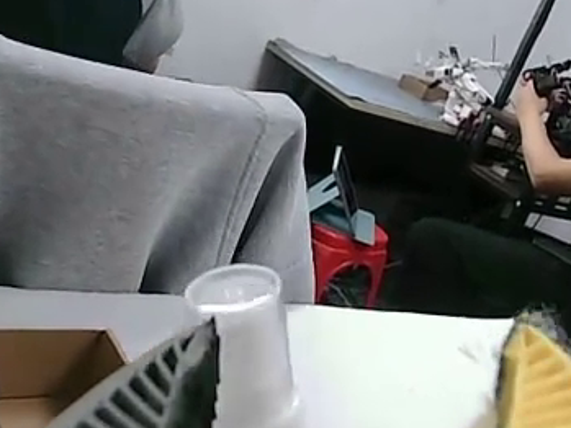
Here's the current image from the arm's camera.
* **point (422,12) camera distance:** 282.0cm
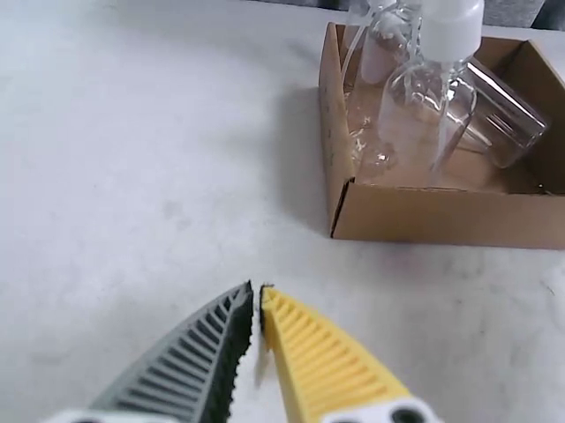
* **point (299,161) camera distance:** 30.9cm
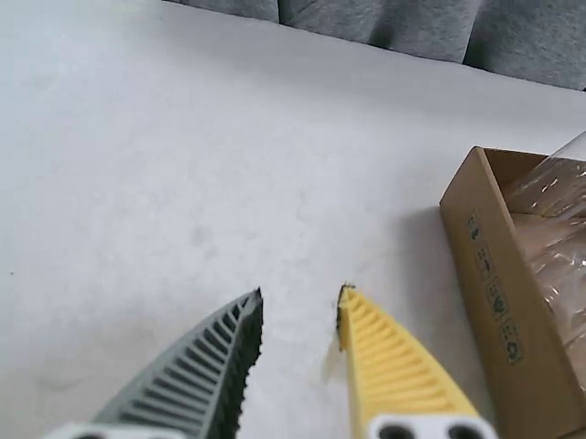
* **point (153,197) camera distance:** 21.7cm
